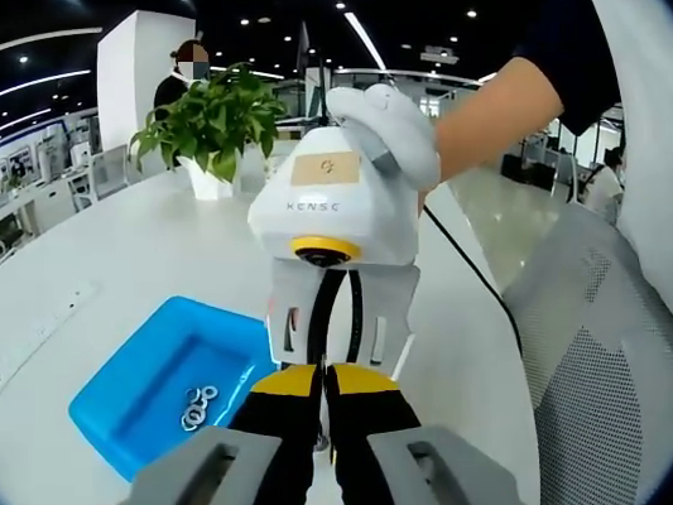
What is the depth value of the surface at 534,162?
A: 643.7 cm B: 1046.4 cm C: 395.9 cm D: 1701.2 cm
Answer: C
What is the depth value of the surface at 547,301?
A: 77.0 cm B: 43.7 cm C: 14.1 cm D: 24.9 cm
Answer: D
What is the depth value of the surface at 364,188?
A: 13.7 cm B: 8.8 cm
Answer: B
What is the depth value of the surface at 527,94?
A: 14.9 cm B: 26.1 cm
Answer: A
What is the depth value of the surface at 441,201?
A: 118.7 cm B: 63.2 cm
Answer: B
